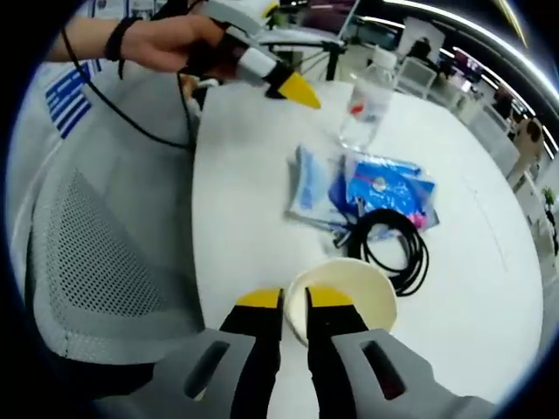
Query: Which lies at a shorter distance from the camera: the single paper cup at (372, 298) or pixel (279, 253)?
Result: the single paper cup at (372, 298)
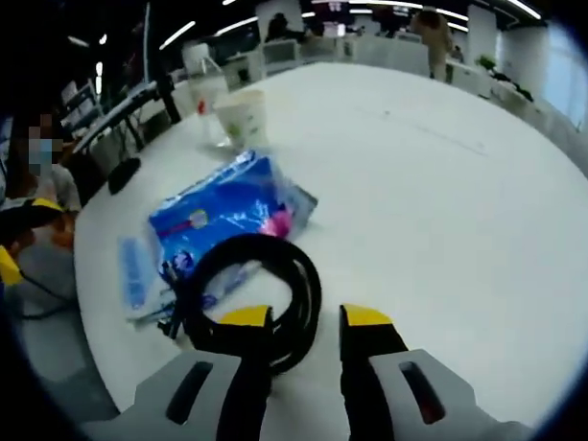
Query: Which lies at a shorter distance from the camera: pixel (376, 129) or pixel (447, 168)?
Result: pixel (447, 168)
